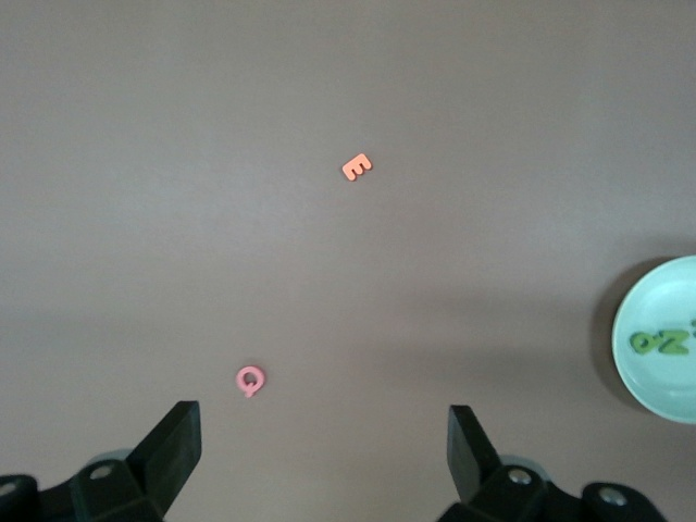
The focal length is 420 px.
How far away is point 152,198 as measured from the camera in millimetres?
517

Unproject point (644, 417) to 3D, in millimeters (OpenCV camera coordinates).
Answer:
(366, 189, 521)

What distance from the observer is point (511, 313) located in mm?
517

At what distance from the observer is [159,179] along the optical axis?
0.515m

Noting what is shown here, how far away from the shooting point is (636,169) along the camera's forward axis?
507mm

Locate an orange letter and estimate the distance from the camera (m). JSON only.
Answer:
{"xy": [356, 168], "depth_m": 0.505}

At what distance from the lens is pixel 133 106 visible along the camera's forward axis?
0.512 meters

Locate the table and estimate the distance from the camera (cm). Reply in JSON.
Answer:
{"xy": [163, 163], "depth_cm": 51.4}

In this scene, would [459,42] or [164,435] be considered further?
[459,42]

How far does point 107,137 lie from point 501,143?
0.482 metres

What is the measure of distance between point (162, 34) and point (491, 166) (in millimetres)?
430

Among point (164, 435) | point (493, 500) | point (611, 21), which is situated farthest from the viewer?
point (611, 21)

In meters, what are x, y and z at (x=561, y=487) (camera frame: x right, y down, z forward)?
(0.265, 0.280, 0.527)

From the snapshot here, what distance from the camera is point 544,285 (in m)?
0.515

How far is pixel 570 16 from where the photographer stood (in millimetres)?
499

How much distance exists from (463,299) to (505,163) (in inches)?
6.78

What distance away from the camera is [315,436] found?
0.528 meters

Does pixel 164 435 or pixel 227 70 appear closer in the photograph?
pixel 164 435

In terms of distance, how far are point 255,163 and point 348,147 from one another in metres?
0.115
